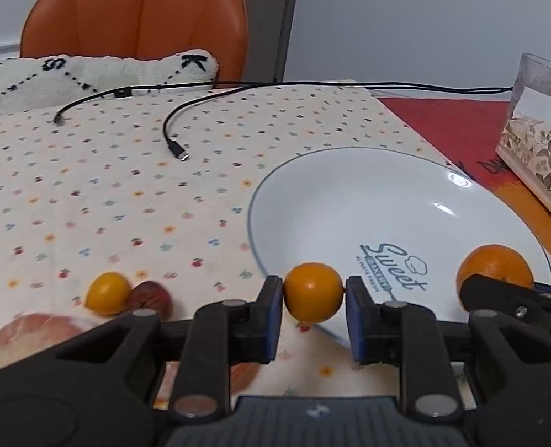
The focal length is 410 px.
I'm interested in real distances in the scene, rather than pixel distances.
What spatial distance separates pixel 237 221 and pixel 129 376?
233 mm

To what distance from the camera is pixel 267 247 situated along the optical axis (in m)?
0.24

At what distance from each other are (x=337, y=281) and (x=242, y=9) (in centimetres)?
68.5

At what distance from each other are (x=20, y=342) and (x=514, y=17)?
1.02 m

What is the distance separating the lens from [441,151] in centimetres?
44.0

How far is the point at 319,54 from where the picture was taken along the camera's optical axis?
153.0 centimetres

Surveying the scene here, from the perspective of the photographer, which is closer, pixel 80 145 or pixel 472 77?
pixel 80 145

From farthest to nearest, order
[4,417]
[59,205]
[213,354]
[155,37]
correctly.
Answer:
1. [155,37]
2. [59,205]
3. [213,354]
4. [4,417]

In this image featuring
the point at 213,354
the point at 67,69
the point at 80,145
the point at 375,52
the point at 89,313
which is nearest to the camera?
the point at 213,354

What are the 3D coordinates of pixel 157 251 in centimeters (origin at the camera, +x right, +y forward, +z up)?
(-8.0, 26.8, -1.9)

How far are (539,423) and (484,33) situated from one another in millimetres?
1032

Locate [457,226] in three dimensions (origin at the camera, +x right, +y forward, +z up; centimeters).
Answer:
(14.4, 30.4, -0.4)

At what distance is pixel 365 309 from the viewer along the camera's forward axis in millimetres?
114

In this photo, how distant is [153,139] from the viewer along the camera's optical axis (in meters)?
0.38

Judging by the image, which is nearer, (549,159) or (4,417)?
(4,417)

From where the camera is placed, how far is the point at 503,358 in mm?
70

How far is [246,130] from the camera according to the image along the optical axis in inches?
16.43

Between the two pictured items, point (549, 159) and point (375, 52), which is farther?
point (375, 52)

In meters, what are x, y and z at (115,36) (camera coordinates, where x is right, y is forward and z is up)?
(-0.341, 0.741, 0.376)

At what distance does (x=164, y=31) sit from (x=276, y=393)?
75.5 cm

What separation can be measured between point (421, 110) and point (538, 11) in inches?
19.35

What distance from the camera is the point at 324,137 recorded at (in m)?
0.43

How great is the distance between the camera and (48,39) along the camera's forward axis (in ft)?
2.20
